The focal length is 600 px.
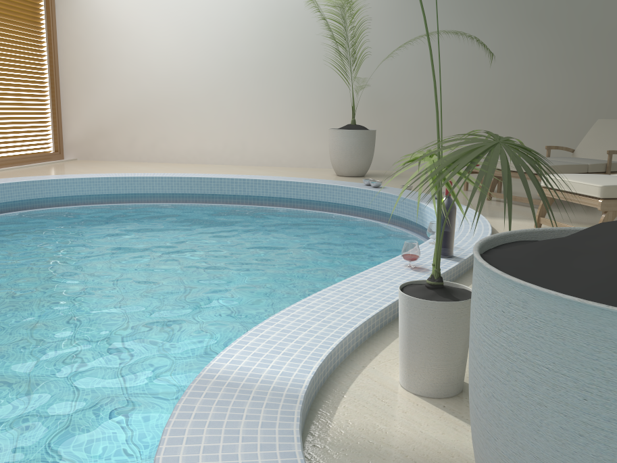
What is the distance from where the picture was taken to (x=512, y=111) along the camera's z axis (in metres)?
8.85

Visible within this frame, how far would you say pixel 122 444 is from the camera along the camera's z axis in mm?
2068

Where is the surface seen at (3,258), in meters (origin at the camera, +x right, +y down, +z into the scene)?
(-2.30, 0.20, 4.51)

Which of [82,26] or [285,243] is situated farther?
[82,26]

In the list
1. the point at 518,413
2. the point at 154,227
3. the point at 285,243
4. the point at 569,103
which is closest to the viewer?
the point at 518,413

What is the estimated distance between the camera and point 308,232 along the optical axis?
226 inches

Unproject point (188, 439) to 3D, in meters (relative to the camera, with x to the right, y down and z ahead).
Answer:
(-0.30, 0.52, 1.49)

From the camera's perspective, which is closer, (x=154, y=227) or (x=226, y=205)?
(x=154, y=227)

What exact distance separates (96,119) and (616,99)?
7966mm

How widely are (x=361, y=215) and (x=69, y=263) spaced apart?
10.7ft

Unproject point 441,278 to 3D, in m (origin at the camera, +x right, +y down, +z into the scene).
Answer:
(0.43, 0.15, 1.92)

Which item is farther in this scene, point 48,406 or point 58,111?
point 58,111

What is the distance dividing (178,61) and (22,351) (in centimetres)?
734

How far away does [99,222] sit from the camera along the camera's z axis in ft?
19.7

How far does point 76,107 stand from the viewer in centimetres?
977

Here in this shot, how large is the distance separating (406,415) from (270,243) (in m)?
3.51

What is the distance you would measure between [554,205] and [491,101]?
3277 mm

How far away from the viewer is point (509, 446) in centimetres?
95

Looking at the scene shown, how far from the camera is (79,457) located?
199 centimetres

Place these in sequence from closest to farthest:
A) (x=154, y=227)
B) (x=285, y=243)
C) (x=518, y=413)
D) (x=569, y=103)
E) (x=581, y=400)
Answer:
(x=581, y=400), (x=518, y=413), (x=285, y=243), (x=154, y=227), (x=569, y=103)

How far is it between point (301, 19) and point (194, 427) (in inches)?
328

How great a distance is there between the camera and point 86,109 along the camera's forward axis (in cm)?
974

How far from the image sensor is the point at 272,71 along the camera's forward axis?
9215 millimetres
